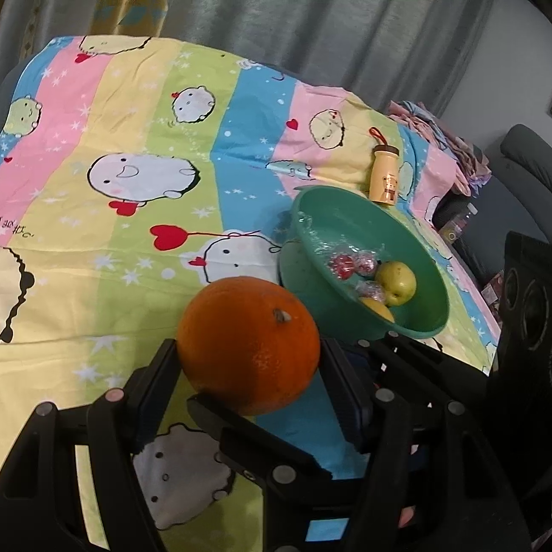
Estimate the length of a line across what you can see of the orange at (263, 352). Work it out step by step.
True size ≈ 5.9 cm
Edge pixels: (185, 309), (312, 379)
Apparent size = sqrt((312 - 185)^2 + (379 - 309)^2) = 145 px
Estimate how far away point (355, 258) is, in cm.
32.0
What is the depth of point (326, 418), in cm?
18.5
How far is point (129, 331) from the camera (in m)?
0.183
